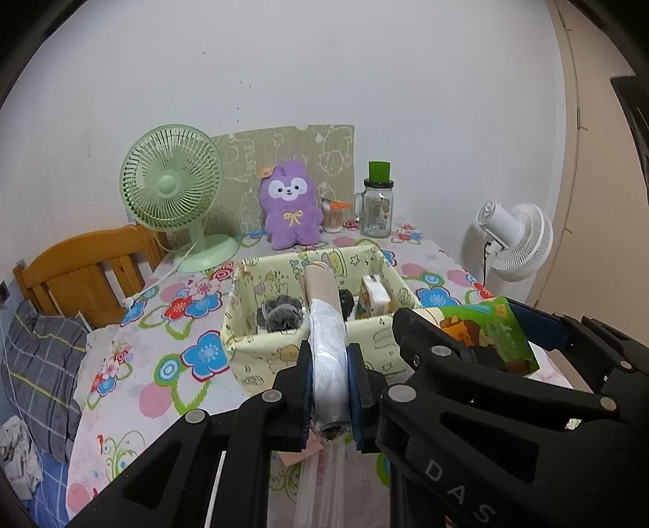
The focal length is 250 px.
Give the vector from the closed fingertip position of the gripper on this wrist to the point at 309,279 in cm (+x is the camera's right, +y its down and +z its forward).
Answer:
(-1.0, -3.7, 0.8)

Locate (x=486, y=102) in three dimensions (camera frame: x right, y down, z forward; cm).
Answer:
(54.4, -62.2, 55.1)

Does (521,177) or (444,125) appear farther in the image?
(521,177)

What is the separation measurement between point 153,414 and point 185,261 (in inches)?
14.87

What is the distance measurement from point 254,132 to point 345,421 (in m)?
0.655

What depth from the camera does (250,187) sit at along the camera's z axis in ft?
2.004

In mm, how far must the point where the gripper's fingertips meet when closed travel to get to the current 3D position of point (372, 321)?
99

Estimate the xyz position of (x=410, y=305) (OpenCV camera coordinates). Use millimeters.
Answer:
(86, 22, 247)

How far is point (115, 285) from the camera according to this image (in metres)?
0.635

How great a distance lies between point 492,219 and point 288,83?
0.692 m

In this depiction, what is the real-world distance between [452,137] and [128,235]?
3.370ft

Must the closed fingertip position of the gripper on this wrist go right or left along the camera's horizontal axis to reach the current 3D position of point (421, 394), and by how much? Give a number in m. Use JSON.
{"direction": "right", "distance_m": 0.026}

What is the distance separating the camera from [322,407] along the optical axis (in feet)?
0.297

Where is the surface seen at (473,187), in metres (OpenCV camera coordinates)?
(0.518, -0.341, 0.727)

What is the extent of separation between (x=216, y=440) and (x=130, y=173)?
0.497 meters

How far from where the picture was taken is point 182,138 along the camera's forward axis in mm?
337

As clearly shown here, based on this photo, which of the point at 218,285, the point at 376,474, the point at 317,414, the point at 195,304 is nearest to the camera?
the point at 317,414

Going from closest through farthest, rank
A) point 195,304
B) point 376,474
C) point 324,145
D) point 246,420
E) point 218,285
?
point 246,420
point 376,474
point 195,304
point 218,285
point 324,145

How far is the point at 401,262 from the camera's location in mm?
505

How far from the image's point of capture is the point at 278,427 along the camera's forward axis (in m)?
0.067

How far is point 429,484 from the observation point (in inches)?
1.73

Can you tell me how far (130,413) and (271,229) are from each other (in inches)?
18.46

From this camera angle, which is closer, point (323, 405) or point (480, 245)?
point (323, 405)

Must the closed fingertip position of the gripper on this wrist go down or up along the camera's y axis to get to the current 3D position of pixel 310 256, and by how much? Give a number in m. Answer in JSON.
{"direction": "up", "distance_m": 0.072}

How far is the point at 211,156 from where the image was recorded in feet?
1.264

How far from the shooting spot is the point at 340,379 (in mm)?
98

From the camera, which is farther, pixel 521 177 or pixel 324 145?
pixel 521 177
